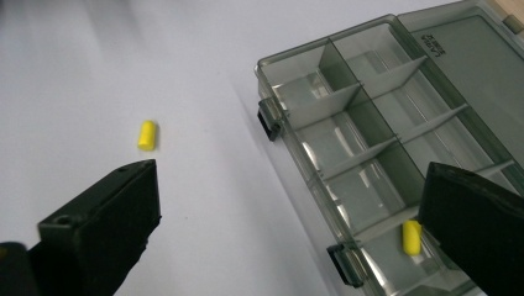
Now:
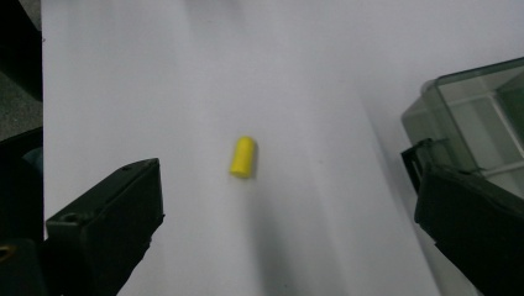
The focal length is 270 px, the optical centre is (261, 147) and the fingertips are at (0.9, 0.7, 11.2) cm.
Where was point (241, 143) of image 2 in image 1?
[145, 125]
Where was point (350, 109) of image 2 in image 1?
[224, 92]
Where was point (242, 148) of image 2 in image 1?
[146, 128]
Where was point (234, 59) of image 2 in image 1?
[136, 68]
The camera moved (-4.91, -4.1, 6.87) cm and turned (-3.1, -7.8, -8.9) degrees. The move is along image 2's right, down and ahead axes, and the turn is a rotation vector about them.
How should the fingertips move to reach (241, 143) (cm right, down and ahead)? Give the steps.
In image 1: (145, 125)
Lens distortion: small
With the camera's turn undone = (145, 125) rotated by (3.1, 7.8, 8.9) degrees = (191, 97)
Shift in x = 191 − 241 = -50 px
Pixels from centre = 191 − 261 = -70 px
Depth = (focal length × move right − pixels from centre × move ahead) ÷ shift = (270 × (-4.91) − (-70) × 6.87) ÷ (-50) = (-1325.7 − (-480.9)) ÷ (-50) = -844.8 ÷ (-50) = 16.9 cm
Right of the camera = (x − centre x) × depth ÷ focal length = (241 − 261) × 16.9 ÷ 270 = -1.3 cm
Down from the camera = (y − centre y) × depth ÷ focal length = (143 − 147) × 16.9 ÷ 270 = -0.3 cm
Offset = (right, down, depth) − fingertips = (-1.3, -0.3, 16.9) − (0.9, 0.7, 11.2) = (-2.2, -1.0, 5.7) cm
Would closing now pinch that exact spot? no
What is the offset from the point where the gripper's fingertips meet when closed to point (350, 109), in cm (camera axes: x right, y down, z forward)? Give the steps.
In image 1: (224, 92)
Lens distortion: small
With the camera's turn undone = (224, 92) rotated by (3.1, 7.8, 8.9) degrees = (271, 75)
Shift in x = 271 − 350 = -79 px
Pixels from centre = 271 − 261 = 10 px
Depth = (focal length × move right − pixels from centre × move ahead) ÷ shift = (270 × (-4.91) − 10 × 6.87) ÷ (-79) = (-1325.7 − 68.7) ÷ (-79) = -1394.4 ÷ (-79) = 17.7 cm
Right of the camera = (x − centre x) × depth ÷ focal length = (350 − 261) × 17.7 ÷ 270 = 5.8 cm
Down from the camera = (y − centre y) × depth ÷ focal length = (109 − 147) × 17.7 ÷ 270 = -2.5 cm
Offset = (right, down, depth) − fingertips = (5.8, -2.5, 17.7) − (0.9, 0.7, 11.2) = (4.9, -3.2, 6.5) cm
Would closing now pinch that exact spot? no
